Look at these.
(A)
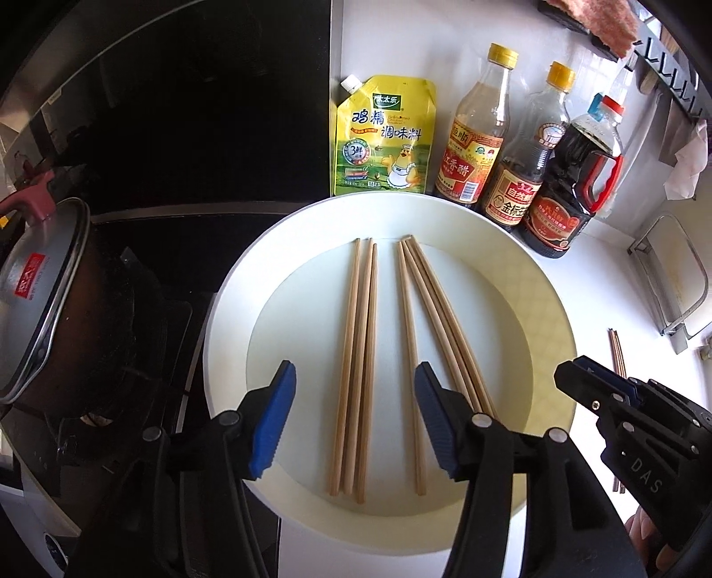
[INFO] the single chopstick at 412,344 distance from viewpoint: 226 mm
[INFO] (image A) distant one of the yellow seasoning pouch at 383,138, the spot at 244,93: The yellow seasoning pouch at 383,138
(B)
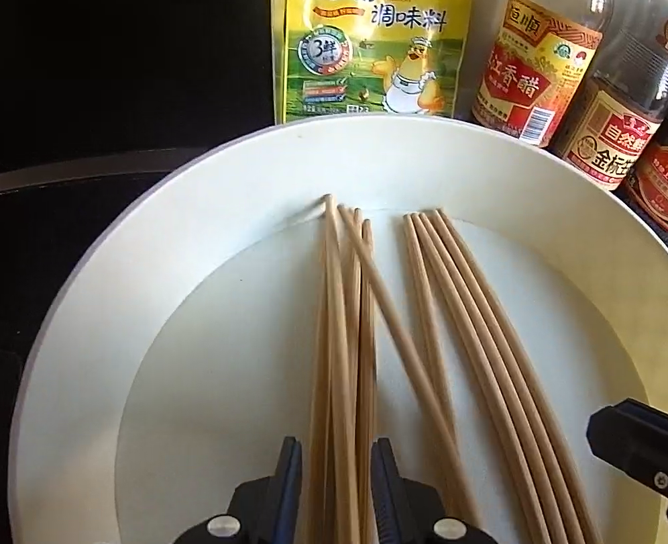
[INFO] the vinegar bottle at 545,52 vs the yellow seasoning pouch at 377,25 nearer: The vinegar bottle
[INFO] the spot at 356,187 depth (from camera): 207 mm
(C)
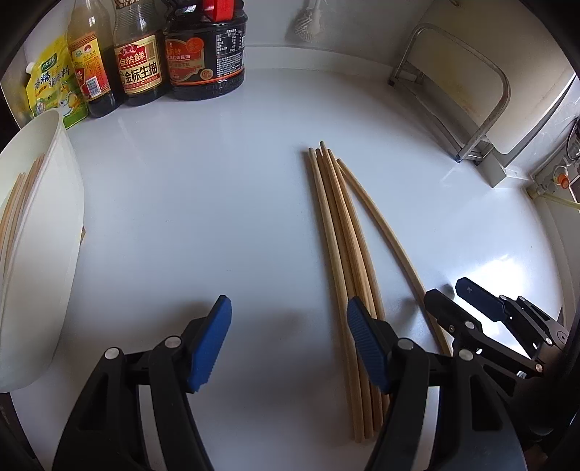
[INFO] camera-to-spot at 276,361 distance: 121 mm
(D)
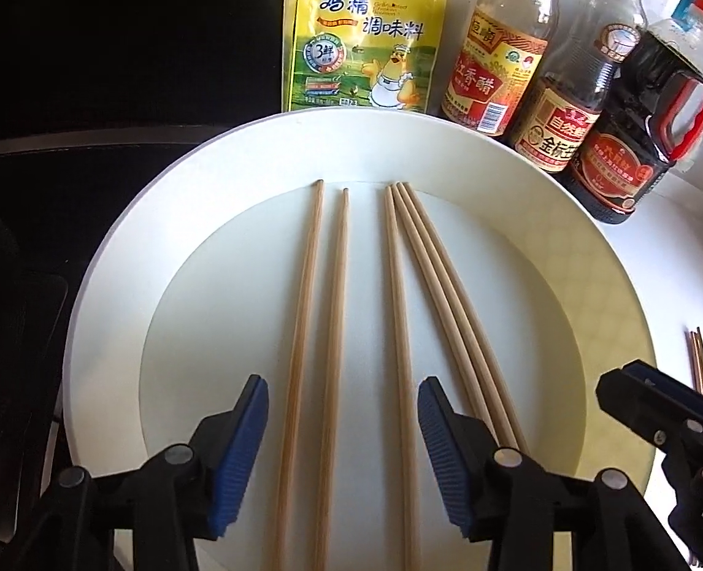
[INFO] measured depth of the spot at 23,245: 218 mm
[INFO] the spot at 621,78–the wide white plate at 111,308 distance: 409 mm
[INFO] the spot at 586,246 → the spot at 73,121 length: 444 mm
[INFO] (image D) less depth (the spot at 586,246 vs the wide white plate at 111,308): The wide white plate at 111,308
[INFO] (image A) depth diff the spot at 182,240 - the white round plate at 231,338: 121 mm
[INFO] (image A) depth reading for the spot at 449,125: 290 mm
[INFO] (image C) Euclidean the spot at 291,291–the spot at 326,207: 69 mm
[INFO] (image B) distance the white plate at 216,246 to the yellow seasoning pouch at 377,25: 194 mm
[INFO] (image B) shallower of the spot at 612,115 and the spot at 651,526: The spot at 651,526
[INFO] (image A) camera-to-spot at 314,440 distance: 182 mm
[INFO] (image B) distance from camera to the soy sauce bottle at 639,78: 200 mm
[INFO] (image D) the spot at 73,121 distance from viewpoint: 267 mm
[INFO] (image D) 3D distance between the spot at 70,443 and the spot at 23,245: 223 mm
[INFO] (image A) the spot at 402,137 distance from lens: 302 mm
